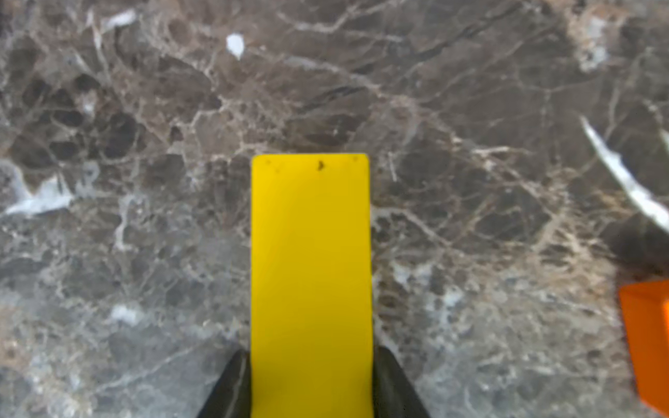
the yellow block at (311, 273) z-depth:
0.086 m
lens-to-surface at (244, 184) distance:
0.100 m
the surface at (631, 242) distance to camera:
0.106 m
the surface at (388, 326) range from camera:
0.103 m
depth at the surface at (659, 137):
0.106 m
